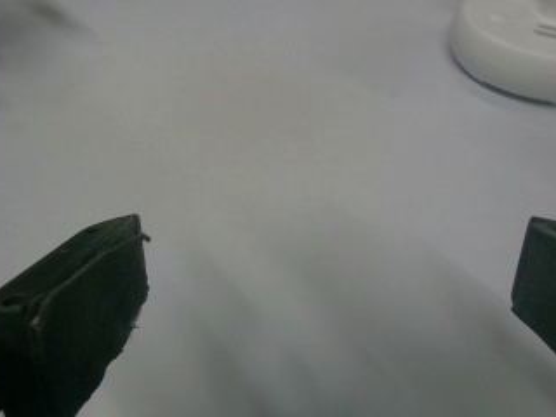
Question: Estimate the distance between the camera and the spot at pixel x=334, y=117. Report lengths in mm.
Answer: 220 mm

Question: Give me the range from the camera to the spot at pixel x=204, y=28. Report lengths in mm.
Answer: 301 mm

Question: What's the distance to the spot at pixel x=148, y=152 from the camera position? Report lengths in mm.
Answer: 211 mm

